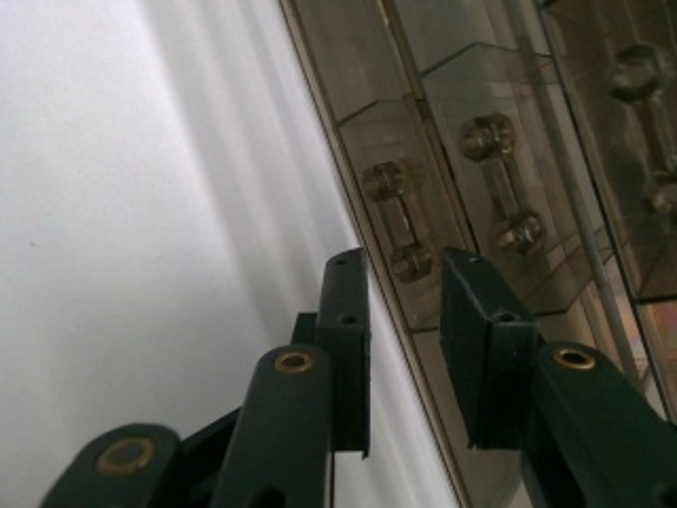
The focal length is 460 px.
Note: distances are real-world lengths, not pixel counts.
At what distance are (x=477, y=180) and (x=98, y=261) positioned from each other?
0.09 metres

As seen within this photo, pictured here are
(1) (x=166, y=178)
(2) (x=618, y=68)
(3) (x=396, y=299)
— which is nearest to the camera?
(2) (x=618, y=68)

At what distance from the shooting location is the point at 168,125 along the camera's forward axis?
0.11m

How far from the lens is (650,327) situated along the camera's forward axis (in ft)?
0.33

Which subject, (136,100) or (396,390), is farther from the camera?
(396,390)

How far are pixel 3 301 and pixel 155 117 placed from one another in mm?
51

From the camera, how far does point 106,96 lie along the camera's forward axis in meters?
0.10

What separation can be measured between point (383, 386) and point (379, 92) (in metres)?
0.09

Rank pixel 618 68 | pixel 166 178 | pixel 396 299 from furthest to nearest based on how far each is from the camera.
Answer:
1. pixel 396 299
2. pixel 166 178
3. pixel 618 68

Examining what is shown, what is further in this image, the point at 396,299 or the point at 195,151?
the point at 396,299

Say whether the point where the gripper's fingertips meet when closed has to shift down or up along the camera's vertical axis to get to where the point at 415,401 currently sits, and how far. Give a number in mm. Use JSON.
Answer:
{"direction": "down", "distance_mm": 41}

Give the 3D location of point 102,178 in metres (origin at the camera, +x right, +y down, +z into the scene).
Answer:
(-0.050, -0.016, 0.100)

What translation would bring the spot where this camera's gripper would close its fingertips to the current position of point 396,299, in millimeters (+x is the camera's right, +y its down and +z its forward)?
(3, 6, 32)

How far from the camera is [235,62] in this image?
12.9cm

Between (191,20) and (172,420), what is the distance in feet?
0.33

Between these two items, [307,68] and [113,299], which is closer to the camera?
[113,299]

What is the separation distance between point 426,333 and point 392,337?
1.2 centimetres

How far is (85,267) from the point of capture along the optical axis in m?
0.10

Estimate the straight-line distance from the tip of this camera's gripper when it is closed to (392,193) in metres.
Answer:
0.03

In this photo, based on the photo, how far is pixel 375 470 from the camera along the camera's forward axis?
137 millimetres

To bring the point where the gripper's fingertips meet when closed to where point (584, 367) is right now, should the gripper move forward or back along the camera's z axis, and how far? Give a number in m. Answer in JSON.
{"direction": "back", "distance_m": 0.047}

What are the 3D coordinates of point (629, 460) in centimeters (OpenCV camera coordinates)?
(3.2, 2.3, 4.8)

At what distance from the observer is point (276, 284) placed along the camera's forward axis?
0.12 meters

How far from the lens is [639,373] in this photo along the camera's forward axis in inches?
4.14

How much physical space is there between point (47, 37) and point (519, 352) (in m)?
0.11

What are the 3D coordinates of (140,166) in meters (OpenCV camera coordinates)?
(-0.044, -0.020, 0.106)

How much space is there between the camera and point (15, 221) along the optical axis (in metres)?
0.09
